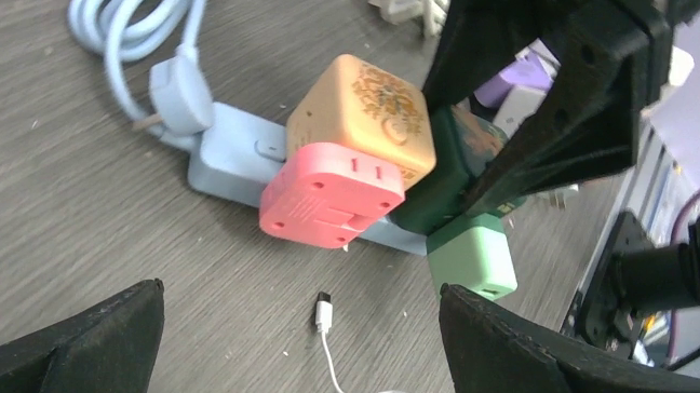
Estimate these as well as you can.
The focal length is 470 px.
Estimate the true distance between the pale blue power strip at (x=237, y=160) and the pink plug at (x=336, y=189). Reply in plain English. I'd say 0.063m.
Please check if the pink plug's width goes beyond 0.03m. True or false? True
